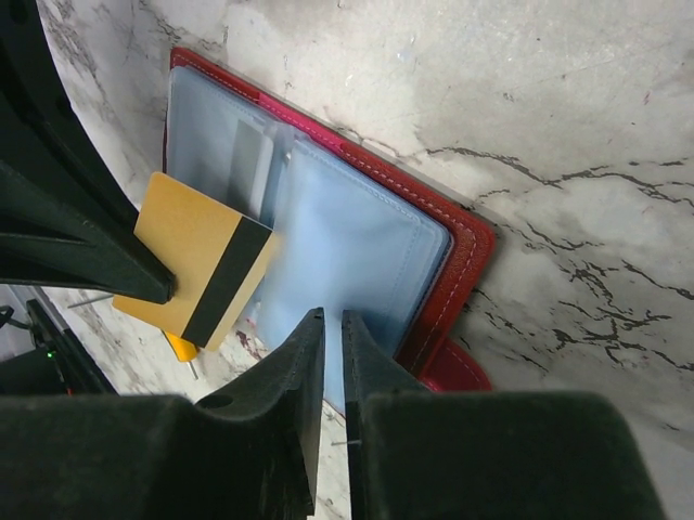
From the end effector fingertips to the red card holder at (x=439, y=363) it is 0.04 m.
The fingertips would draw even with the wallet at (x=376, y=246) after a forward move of 0.01 m.
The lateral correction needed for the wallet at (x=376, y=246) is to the right.
